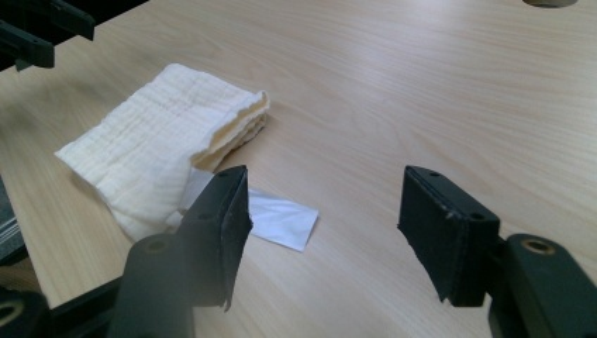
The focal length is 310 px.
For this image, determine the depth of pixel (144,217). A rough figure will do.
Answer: 0.21 m.
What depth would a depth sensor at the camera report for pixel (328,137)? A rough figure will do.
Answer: 0.25 m.
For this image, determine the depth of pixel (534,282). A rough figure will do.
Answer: 0.05 m.
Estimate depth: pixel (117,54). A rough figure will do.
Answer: 0.42 m.
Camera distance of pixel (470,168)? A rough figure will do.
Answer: 0.20 m.
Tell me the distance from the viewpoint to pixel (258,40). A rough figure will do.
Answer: 0.37 m.
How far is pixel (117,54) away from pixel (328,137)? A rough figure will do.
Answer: 0.35 m.
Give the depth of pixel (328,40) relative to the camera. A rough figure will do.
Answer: 0.35 m.
